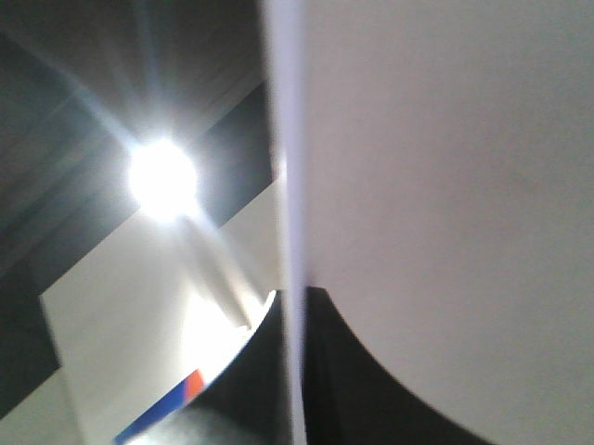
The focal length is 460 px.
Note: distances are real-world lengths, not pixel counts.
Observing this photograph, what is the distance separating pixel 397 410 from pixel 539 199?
0.503 ft

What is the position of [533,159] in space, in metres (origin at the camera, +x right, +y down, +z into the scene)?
(0.095, -0.019, 0.185)

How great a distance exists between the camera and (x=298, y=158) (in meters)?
0.189

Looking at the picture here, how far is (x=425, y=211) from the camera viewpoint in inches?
7.95

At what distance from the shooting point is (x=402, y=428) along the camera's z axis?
0.061 meters

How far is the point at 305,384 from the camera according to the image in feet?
0.326

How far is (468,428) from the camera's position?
217mm

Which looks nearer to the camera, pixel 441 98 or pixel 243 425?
pixel 243 425

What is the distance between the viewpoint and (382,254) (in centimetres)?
21.4

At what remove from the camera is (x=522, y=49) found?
168mm

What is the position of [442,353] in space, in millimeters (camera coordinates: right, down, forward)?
(70, 70, 221)

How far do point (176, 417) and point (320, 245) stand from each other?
0.152 metres

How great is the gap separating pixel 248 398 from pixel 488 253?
161 mm

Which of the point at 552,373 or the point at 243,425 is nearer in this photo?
the point at 243,425

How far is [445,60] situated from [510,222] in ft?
0.245

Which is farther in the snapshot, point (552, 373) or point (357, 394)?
point (552, 373)

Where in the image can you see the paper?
[445,185]

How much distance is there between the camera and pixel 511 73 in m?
0.171

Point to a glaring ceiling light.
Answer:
(162, 177)
